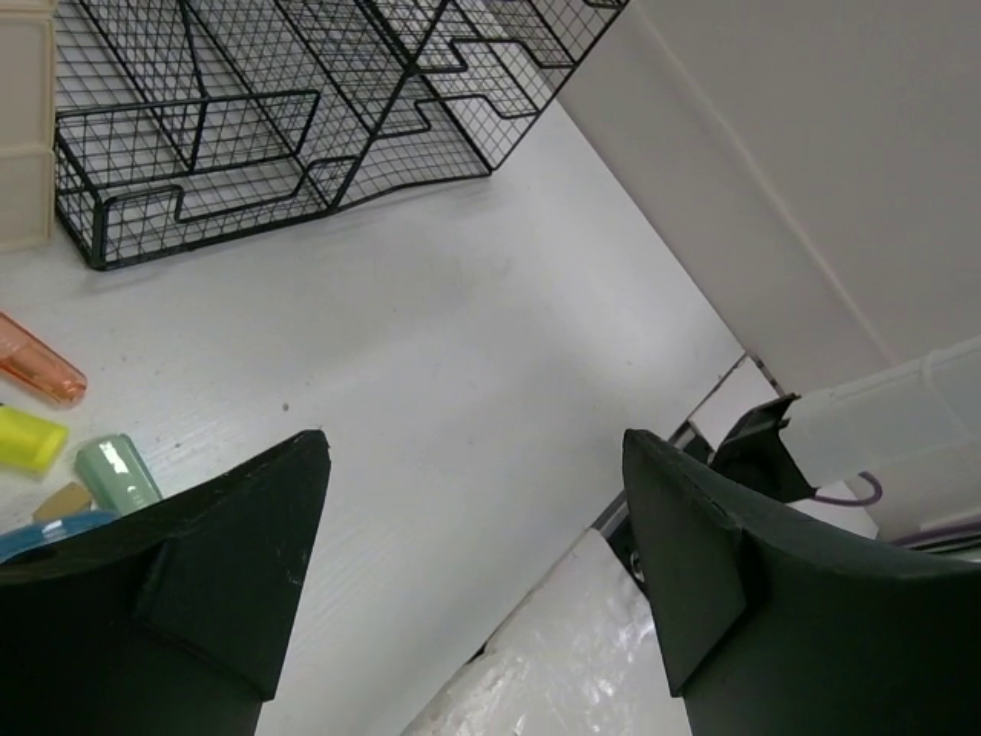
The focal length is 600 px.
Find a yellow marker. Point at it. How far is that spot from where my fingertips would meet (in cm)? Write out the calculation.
Where the fingertips would meet: pixel (471, 441), depth ≈ 14.9 cm
Yellow marker: pixel (28, 440), depth ≈ 29.9 cm
Forward = object depth - fingertip depth = 29.9 - 14.9 = 15.0 cm
Right of the fingertips ≈ -22.9 cm
Down from the fingertips ≈ 1.6 cm
Straight-line distance = sqrt(forward^2 + right^2 + down^2) = sqrt(15.0^2 + (-22.9)^2 + 1.6^2) = 27.4 cm
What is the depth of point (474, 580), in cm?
41.4
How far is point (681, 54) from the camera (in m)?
0.69
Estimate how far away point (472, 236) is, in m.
0.57
